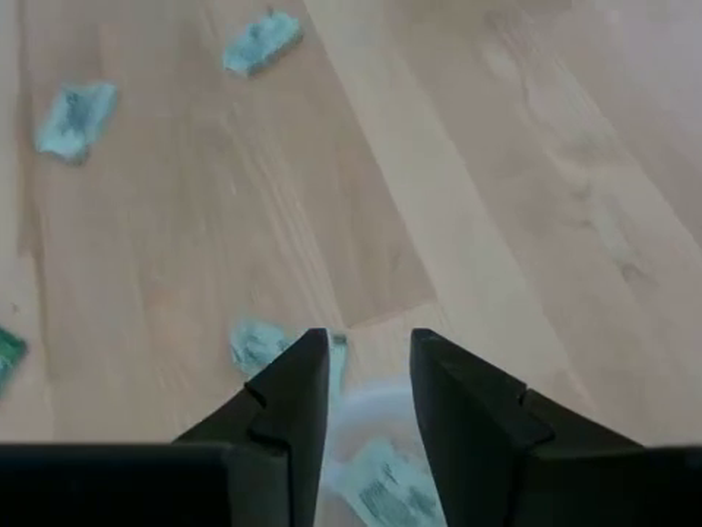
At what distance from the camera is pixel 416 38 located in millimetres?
311

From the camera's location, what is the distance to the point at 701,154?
0.279 meters

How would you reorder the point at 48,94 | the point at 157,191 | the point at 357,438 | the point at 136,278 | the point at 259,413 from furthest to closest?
the point at 48,94 > the point at 157,191 > the point at 136,278 > the point at 357,438 > the point at 259,413

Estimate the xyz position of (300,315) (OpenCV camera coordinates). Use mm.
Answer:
(-25, 25, 228)

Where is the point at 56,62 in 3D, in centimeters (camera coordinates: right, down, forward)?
(-19.1, -13.0, 29.2)

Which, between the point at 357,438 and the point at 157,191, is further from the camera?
the point at 157,191

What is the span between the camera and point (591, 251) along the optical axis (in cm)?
24.9

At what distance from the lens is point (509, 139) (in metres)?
0.278

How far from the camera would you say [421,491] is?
7.79 inches

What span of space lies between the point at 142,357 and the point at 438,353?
0.563ft

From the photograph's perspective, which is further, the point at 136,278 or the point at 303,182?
the point at 303,182

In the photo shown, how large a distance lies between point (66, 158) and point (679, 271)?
1.102ft

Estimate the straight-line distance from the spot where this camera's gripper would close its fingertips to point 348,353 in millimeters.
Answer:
114

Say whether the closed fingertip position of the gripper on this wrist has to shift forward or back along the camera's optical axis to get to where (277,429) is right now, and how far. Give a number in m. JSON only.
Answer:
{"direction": "back", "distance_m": 0.049}

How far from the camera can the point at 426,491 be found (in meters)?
0.198

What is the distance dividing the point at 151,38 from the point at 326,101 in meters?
0.129

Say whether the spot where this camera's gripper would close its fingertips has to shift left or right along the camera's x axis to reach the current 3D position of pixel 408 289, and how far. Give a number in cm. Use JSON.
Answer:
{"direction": "right", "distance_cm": 2.4}

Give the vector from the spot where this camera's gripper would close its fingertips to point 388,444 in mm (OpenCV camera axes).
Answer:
(12, 59, 95)

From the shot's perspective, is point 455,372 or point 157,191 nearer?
point 455,372

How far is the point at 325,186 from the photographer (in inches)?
10.22

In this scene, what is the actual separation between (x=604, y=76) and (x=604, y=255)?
0.128 meters

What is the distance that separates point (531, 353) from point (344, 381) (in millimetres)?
89

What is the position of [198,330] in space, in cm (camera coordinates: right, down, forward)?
(-7.4, 3.2, 22.3)

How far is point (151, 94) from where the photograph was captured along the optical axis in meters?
0.284

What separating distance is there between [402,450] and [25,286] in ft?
0.660

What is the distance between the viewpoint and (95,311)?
224mm

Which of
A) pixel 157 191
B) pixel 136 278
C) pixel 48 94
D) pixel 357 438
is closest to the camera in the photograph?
pixel 357 438
